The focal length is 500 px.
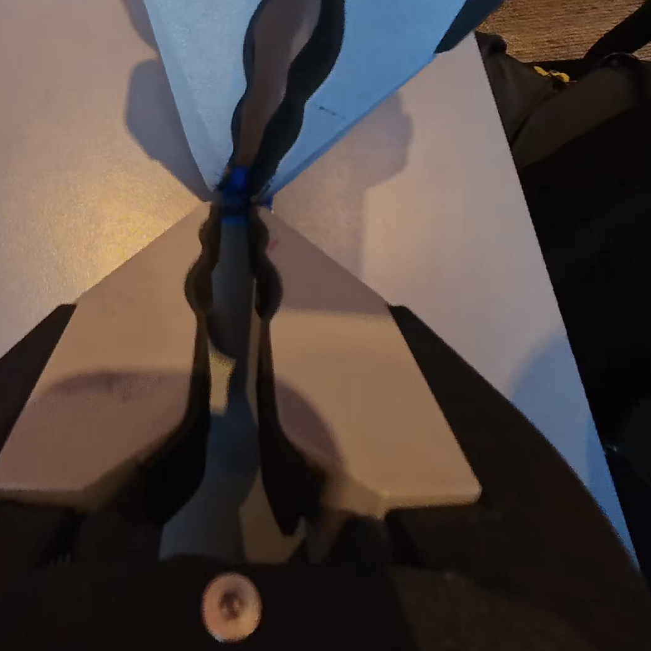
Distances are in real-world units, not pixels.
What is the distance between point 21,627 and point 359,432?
46 millimetres

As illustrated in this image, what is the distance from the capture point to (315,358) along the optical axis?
86 millimetres

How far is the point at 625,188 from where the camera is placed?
0.208 metres

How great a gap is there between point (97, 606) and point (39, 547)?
13mm

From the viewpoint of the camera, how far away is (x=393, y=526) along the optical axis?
6.8 centimetres

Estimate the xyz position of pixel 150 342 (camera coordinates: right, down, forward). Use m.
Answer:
(-0.031, 0.003, 0.084)

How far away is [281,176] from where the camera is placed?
12.7 centimetres

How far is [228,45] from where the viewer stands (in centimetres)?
9.7

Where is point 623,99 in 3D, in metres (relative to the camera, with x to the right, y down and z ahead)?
(0.151, -0.121, 0.282)

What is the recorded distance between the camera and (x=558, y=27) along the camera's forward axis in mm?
1088

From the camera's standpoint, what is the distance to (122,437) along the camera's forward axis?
6.9 cm

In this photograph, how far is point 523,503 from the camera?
0.237 ft

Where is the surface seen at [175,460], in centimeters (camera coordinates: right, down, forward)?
(-2.2, 1.8, 7.0)

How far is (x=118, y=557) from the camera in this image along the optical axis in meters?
0.058
